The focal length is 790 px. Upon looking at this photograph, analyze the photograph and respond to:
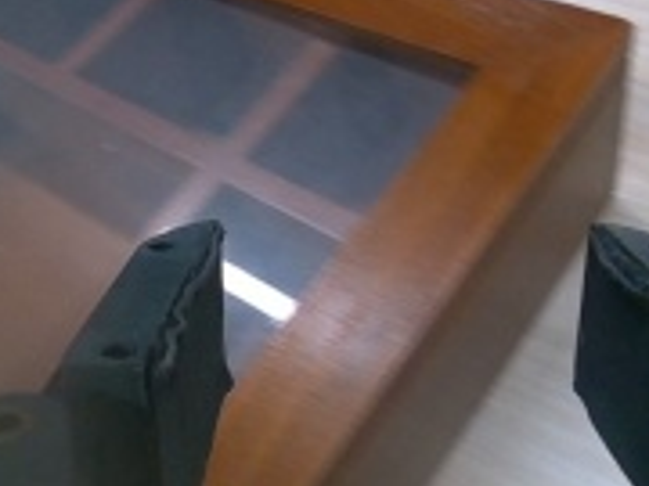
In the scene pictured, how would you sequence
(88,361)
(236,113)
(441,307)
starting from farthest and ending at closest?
(236,113) > (441,307) > (88,361)

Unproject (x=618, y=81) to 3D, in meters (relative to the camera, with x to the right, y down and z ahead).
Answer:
(0.064, -0.035, 0.169)

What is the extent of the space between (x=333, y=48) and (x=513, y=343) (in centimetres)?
8.5

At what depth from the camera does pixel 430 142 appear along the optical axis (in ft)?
0.529

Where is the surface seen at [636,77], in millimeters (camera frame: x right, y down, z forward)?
(95, -50, 235)

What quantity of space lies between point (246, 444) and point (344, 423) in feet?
0.056

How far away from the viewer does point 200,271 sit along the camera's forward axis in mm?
92

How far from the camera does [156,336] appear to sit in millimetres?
76

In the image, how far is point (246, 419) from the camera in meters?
0.137

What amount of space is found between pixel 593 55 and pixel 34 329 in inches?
5.29

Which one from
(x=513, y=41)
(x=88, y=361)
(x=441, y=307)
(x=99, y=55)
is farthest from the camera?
(x=99, y=55)

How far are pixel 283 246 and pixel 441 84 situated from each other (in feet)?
0.170

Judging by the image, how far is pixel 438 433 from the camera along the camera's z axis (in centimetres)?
17.2

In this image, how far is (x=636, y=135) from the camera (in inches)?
8.83

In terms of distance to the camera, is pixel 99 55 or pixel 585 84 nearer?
pixel 585 84

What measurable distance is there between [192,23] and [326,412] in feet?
0.406

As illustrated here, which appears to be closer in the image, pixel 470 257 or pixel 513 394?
pixel 470 257

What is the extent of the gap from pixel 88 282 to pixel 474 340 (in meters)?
0.086

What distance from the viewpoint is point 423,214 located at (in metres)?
0.152

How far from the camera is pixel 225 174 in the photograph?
0.183 meters

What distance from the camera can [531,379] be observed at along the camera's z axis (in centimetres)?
19.4

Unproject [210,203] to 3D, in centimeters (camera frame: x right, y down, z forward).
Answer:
(-2.6, -0.9, 17.9)

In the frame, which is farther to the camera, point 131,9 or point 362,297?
point 131,9
